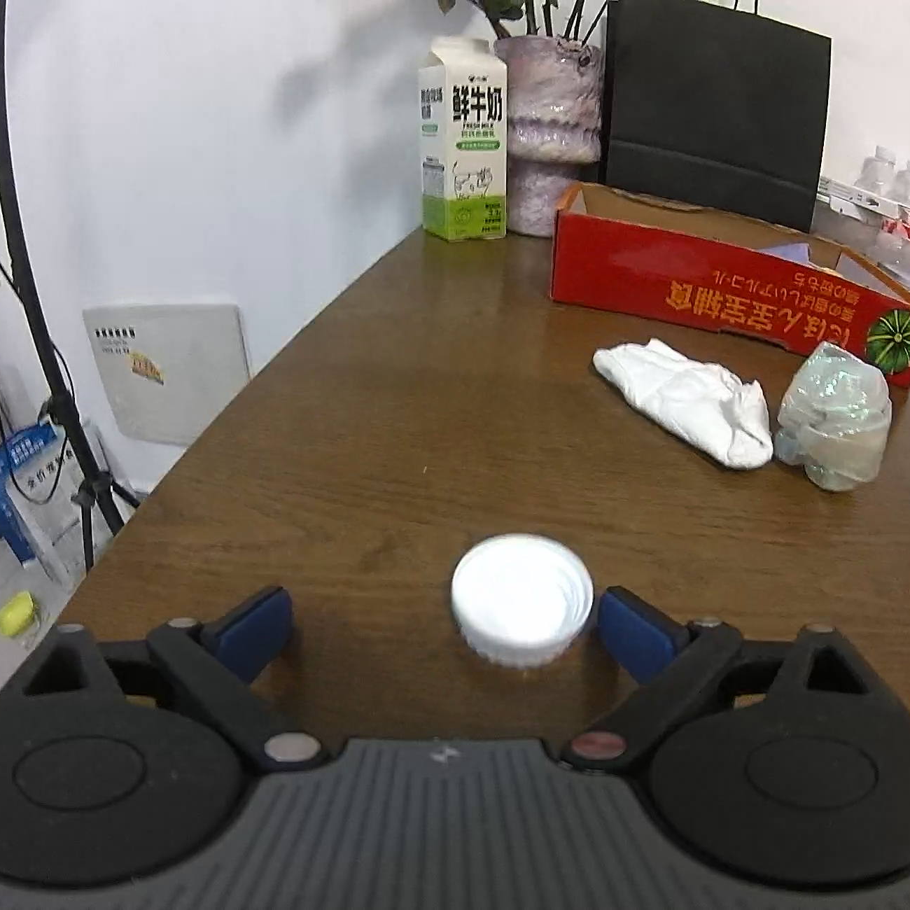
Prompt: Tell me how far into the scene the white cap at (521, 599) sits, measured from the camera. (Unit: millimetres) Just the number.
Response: 143

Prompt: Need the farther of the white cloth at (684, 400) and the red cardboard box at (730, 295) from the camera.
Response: red cardboard box

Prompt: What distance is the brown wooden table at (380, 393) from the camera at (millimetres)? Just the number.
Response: 267

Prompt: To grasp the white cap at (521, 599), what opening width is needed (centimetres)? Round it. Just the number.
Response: 4

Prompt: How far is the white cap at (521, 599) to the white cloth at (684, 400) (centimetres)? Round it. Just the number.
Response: 16

